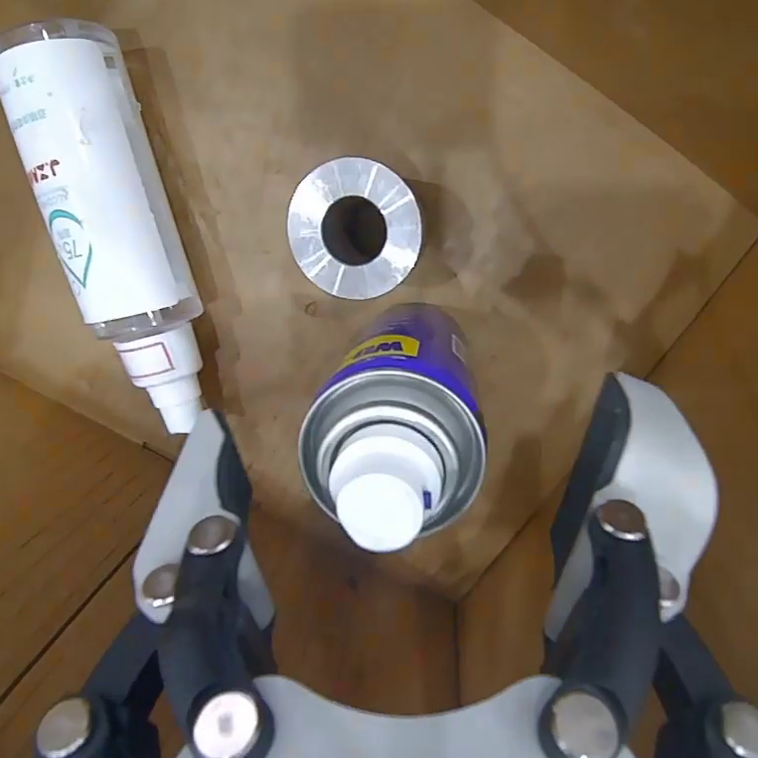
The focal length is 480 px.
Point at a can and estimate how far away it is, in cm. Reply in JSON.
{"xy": [392, 439], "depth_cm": 10.2}
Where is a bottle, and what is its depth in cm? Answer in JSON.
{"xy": [62, 82], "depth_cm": 13.9}
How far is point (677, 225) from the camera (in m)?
0.182
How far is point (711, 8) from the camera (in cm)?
10.1
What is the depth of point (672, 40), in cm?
11.9
